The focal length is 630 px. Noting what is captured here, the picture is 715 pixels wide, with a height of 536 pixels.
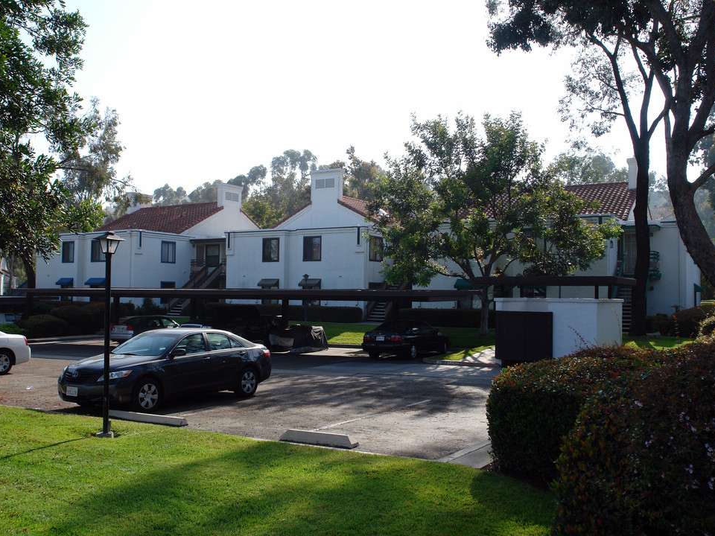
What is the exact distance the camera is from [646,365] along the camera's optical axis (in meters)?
6.24

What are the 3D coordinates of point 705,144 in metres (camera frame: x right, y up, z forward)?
(39.38, 14.04, 72.21)

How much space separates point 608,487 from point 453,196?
76.9ft

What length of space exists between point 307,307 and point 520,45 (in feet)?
70.6

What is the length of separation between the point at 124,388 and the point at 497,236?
19.3 meters

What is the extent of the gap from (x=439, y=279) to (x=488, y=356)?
15.2m

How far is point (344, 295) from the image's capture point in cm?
2270

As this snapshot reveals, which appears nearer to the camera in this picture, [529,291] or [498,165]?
[498,165]

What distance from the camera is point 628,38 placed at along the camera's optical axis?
71.8 ft

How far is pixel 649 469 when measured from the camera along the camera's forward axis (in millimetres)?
3675

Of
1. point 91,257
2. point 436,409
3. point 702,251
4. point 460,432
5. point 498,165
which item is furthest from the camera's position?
point 91,257

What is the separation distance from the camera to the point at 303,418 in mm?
11109

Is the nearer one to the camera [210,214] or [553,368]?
[553,368]

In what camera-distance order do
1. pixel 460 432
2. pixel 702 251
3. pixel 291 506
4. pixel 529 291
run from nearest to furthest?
pixel 291 506 → pixel 460 432 → pixel 702 251 → pixel 529 291

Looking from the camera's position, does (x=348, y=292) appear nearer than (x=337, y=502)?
No

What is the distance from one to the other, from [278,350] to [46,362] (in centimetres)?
906

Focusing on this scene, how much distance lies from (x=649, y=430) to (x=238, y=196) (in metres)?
50.6

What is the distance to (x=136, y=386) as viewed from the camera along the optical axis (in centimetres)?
1105

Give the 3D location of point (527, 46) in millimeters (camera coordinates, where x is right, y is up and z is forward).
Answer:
(6254, 8153, 23276)

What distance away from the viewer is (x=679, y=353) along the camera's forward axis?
457cm

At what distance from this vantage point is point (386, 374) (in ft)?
61.3

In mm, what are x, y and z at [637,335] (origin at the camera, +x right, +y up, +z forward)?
(13239, -3194, 30129)

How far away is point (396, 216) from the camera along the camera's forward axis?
28.1 m
